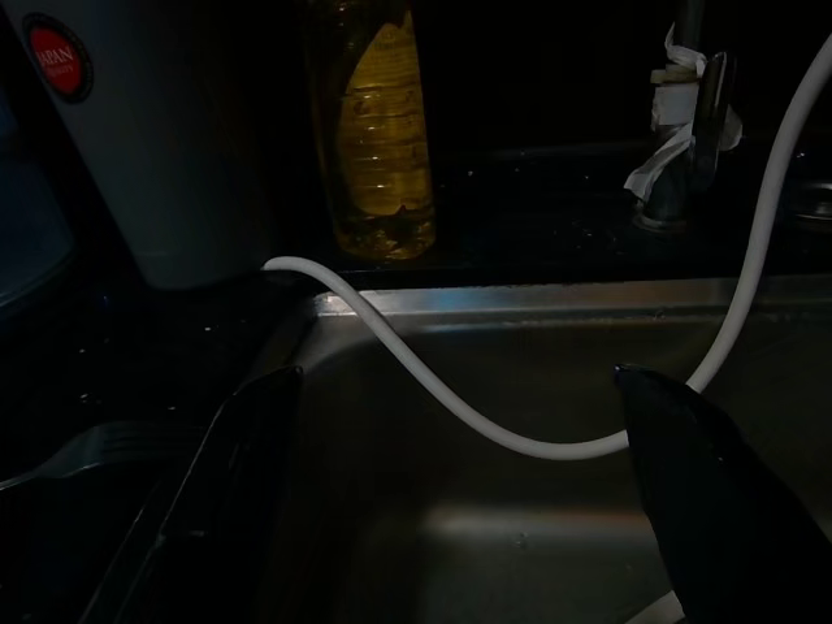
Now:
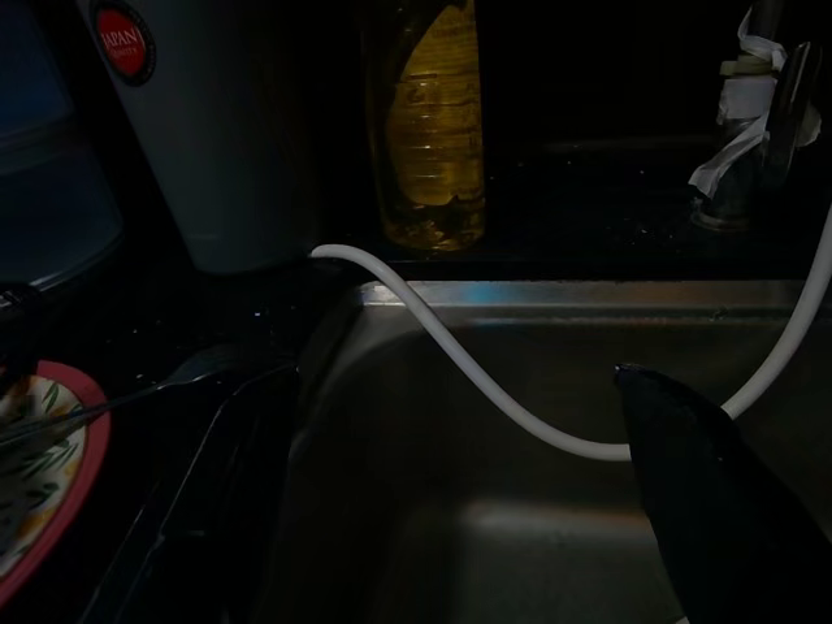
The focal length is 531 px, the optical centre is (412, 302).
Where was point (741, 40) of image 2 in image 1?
[668, 50]
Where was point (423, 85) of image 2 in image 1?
[367, 97]
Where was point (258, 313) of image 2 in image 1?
[208, 328]
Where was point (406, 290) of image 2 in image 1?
[358, 300]
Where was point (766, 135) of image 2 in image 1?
[692, 140]
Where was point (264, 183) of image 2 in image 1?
[212, 198]
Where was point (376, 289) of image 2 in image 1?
[329, 299]
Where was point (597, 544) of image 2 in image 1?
[558, 543]
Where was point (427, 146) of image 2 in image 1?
[374, 157]
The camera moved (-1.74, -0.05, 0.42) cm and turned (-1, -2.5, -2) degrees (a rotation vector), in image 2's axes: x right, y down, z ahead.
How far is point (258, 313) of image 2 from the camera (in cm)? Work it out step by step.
Match in image 1: (208, 328)
Lens distortion: small
With the camera's turn undone = (208, 328) rotated by (1, 2.5, 2) degrees = (234, 312)
Parallax in x = 234 - 258 = -24 px
Pixels from centre = 234 - 412 = -178 px
Depth = (focal length * move right - pixels from centre * move ahead) / parallax = (531 * (-1.74) - (-178) * 0.42) / (-24) = (-923.94 - (-74.76)) / (-24) = -849.18 / (-24) = 35.4 cm
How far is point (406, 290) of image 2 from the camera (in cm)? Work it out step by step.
Match in image 1: (358, 300)
Lens distortion: small
With the camera's turn undone = (358, 300) rotated by (1, 2.5, 2) degrees = (382, 289)
Parallax in x = 382 - 406 = -24 px
Pixels from centre = 382 - 412 = -30 px
Depth = (focal length * move right - pixels from centre * move ahead) / parallax = (531 * (-1.74) - (-30) * 0.42) / (-24) = (-923.94 - (-12.6)) / (-24) = -911.34 / (-24) = 38.0 cm
